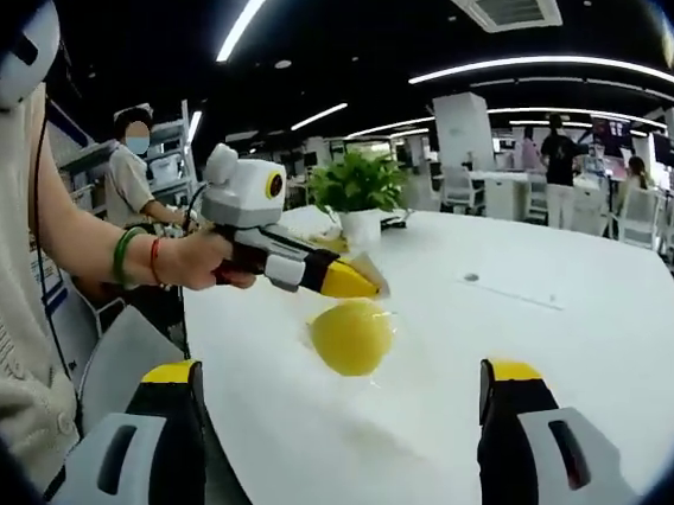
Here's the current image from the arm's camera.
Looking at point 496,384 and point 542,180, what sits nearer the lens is point 496,384.
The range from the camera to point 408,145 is 504 cm.
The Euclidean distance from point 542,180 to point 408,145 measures 349 cm.
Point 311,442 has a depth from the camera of 24 cm.
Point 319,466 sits 20 cm from the camera.
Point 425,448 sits 20 cm from the camera.
